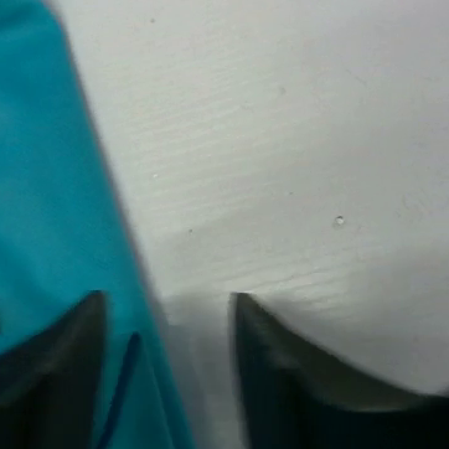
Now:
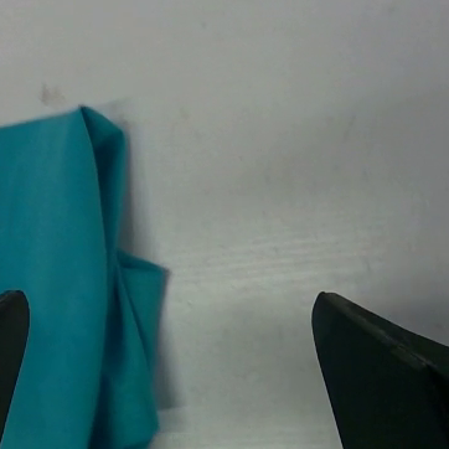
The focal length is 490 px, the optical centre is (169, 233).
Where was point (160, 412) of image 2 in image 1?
out of view
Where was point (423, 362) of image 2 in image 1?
on the gripper
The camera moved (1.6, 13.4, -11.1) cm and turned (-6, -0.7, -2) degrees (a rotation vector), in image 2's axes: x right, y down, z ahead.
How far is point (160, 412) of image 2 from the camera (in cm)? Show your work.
Match in image 1: out of view, so can't triangulate
Estimated depth ≈ 26.5 cm
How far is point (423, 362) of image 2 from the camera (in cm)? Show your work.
Match in image 1: it moves with the camera, so can't triangulate
Estimated depth ≈ 8.6 cm
